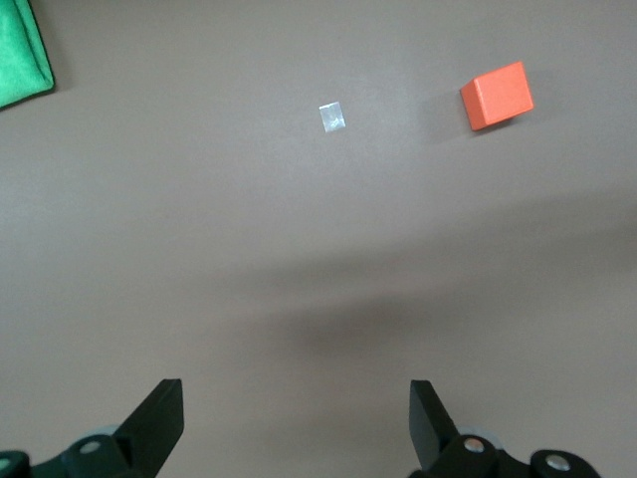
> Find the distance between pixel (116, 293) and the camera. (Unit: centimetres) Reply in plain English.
Somewhere near 50.0 cm.
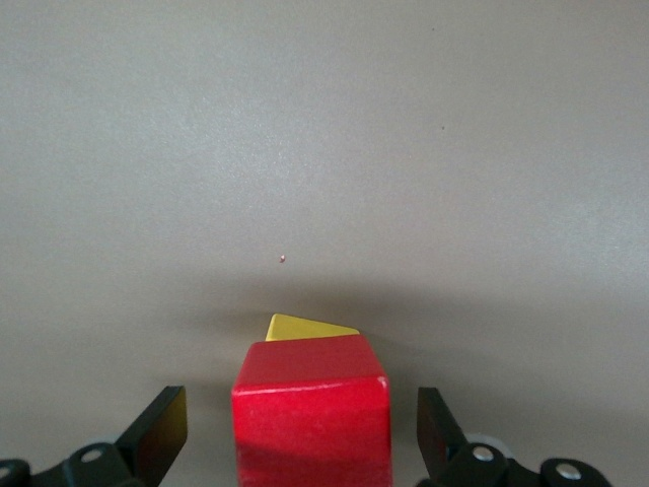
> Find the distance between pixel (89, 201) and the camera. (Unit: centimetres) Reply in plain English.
Somewhere near 20.7 cm.
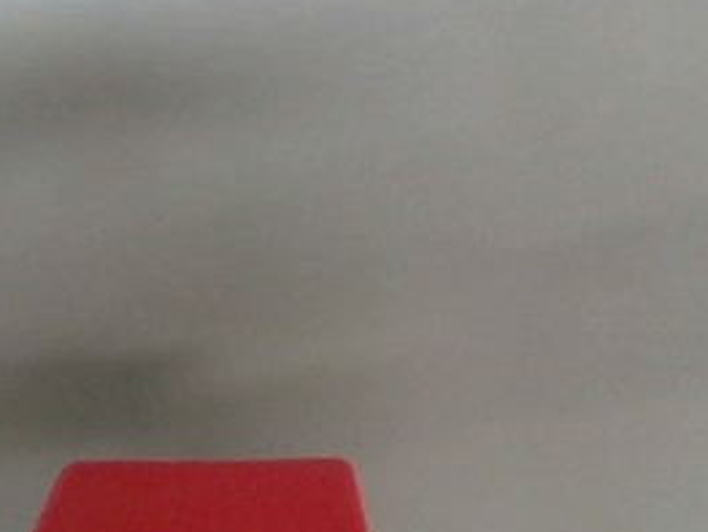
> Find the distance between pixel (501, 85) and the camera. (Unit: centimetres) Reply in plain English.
Somewhere near 28.6 cm.
